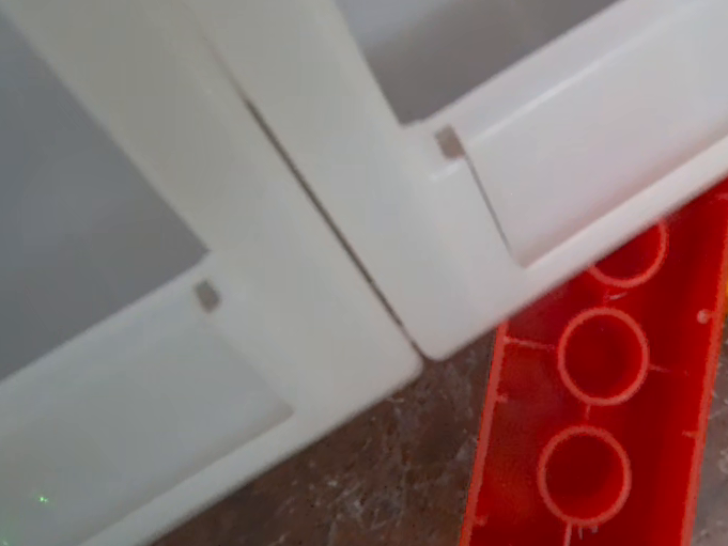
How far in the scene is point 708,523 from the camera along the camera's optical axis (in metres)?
0.111

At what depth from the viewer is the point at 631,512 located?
0.095m

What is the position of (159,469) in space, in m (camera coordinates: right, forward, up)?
(-0.023, 0.092, -0.022)

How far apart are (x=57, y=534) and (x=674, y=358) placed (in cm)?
8.1

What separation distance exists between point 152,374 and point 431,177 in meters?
0.037

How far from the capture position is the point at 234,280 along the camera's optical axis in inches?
3.08

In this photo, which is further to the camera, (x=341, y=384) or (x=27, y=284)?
(x=27, y=284)

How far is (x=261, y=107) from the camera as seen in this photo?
0.068 m

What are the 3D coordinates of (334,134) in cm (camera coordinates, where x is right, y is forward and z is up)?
(-0.2, 7.1, 1.2)

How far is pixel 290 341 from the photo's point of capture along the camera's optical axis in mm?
84

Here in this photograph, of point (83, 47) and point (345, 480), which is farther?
point (345, 480)

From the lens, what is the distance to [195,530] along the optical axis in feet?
0.417

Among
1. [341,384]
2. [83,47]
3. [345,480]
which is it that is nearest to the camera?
[83,47]

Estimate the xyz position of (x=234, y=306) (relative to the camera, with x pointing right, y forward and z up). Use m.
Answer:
(-0.013, 0.080, -0.004)

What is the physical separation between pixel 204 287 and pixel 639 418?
0.061 metres

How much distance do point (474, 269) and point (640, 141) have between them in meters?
0.025

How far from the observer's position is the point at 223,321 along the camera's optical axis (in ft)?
0.268

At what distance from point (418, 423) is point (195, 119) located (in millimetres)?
70

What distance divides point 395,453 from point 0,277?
70 mm

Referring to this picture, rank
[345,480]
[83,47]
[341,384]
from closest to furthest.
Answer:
1. [83,47]
2. [341,384]
3. [345,480]

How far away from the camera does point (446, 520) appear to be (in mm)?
119

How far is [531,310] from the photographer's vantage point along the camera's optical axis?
101 mm
